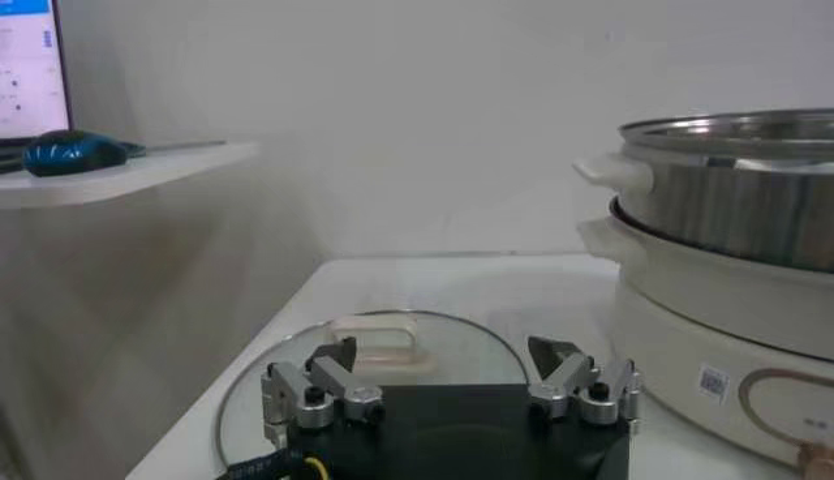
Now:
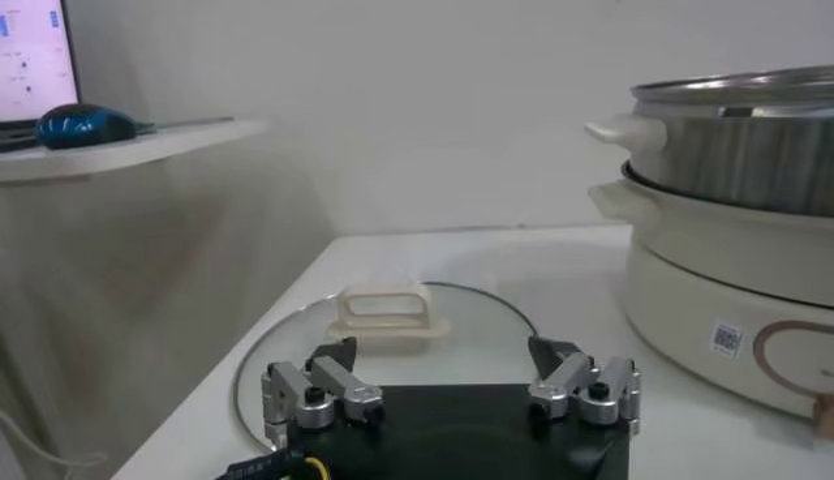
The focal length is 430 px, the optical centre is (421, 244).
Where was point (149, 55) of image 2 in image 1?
[142, 75]
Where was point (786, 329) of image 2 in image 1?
[771, 376]
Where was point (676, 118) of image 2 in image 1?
[662, 163]
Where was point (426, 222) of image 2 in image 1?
[417, 246]
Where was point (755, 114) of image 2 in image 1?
[737, 166]
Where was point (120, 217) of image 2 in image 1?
[107, 235]
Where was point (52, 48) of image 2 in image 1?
[44, 68]
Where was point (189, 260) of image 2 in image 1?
[177, 280]
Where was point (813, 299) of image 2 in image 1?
[796, 348]
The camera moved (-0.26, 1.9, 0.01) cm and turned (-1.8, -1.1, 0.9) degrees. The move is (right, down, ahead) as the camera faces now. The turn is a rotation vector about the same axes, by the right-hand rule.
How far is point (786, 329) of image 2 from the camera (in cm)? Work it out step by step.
Match in image 1: (771, 376)
Lens distortion: small
Corrected for the turn = (771, 376) rotated by (1.8, 1.1, -0.9) degrees = (784, 358)
Disparity in y = 358 - 329 = 29 px
Pixels from centre = 358 - 244 = 114 px
Depth = (focal length · move down - pixels from centre · move ahead) / disparity = (430 · 1.9 - 114 · 0.01) / 29 = (817 - 1.14) / 29 = 815.86 / 29 = 28.1 cm
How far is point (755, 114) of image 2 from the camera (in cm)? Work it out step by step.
Match in image 1: (737, 166)
Lens distortion: small
Corrected for the turn = (737, 166) rotated by (1.8, 1.1, -0.9) degrees = (751, 146)
Disparity in y = 146 - 114 = 32 px
Pixels from centre = 146 - 244 = -98 px
Depth = (focal length · move down - pixels from centre · move ahead) / disparity = (430 · 1.9 - (-98) · 0.01) / 32 = (817 - (-0.98)) / 32 = 817.98 / 32 = 25.6 cm
